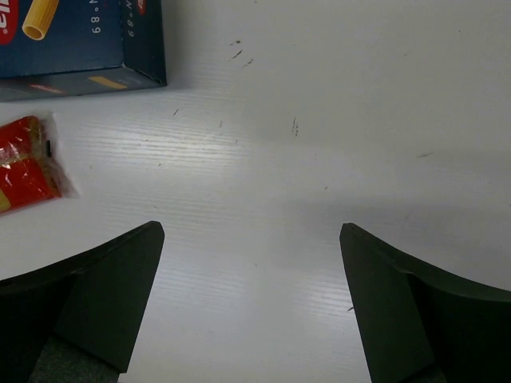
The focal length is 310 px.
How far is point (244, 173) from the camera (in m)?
0.305
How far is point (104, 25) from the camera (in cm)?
23.1
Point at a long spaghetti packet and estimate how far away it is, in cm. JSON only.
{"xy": [29, 175], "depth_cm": 30.4}
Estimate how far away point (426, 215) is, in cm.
28.9
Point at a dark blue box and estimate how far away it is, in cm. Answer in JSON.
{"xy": [65, 47], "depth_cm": 23.6}
